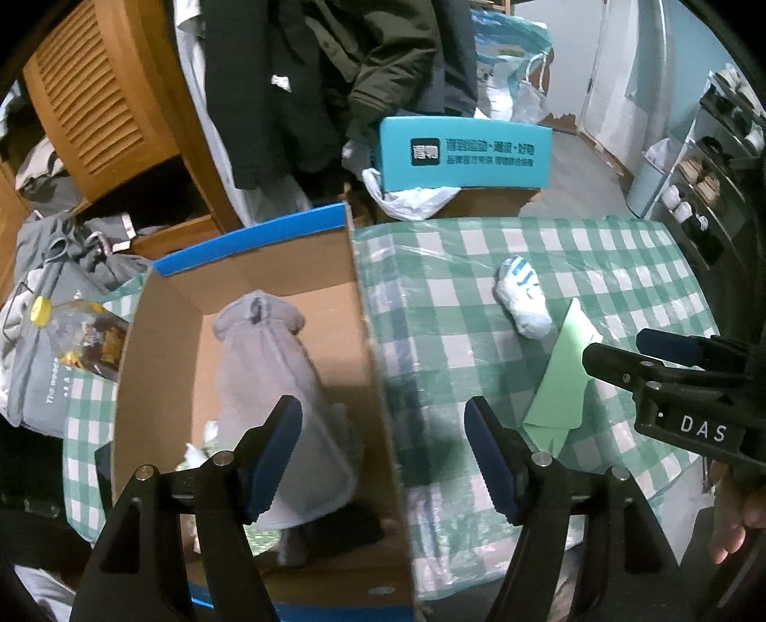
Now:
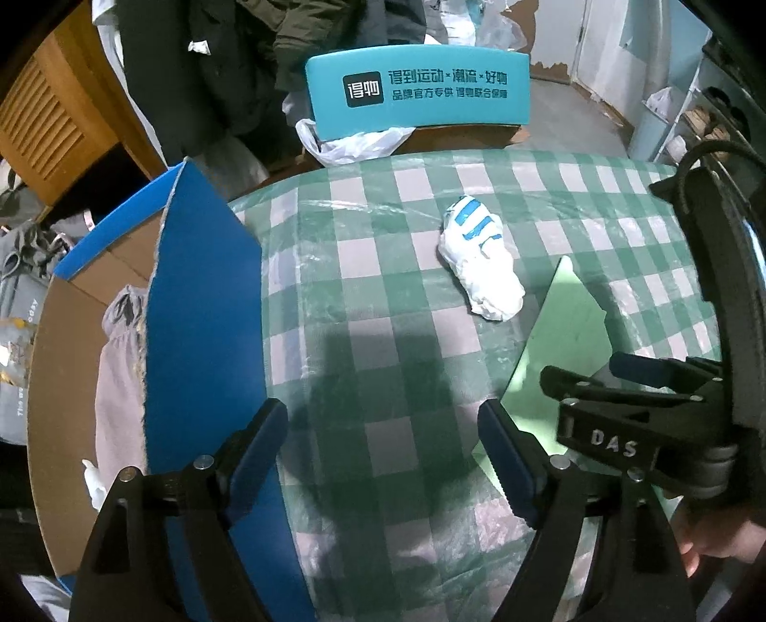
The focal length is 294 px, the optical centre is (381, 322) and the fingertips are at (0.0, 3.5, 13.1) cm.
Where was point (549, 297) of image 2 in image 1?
[564, 326]
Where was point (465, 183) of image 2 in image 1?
[509, 243]
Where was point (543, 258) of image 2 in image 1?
[560, 299]
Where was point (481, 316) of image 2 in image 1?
[524, 336]
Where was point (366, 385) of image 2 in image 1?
[455, 378]
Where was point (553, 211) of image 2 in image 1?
[567, 265]
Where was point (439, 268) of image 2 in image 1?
[495, 304]
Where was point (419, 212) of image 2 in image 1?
[480, 263]
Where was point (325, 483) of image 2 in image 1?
[433, 443]
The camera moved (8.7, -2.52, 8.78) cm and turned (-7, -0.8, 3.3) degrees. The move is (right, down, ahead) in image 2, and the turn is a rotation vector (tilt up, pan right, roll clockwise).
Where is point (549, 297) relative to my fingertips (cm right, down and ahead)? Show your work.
Match in image 1: (564, 326)
Lens distortion: too large to triangulate
Depth ≈ 21.1 cm
Right of the camera ≈ 13.7 cm
Down from the camera ≈ -2.0 cm
From the fingertips = (right, down, depth) - fingertips = (13.7, -2.0, 21.1) - (0.0, 3.5, 13.1) = (13.7, -5.5, 8.0) cm
Would the fingertips close on that exact spot? no
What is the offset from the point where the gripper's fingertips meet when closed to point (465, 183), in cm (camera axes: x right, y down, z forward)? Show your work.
Match in image 1: (509, 243)
Lens distortion: too large to triangulate
Depth ≈ 24.4 cm
Right of the camera ≈ 7.8 cm
Down from the camera ≈ -13.0 cm
From the fingertips = (right, down, depth) - fingertips = (7.8, -13.0, 24.4) - (0.0, 3.5, 13.1) = (7.8, -16.5, 11.3) cm
Would the fingertips close on that exact spot? no
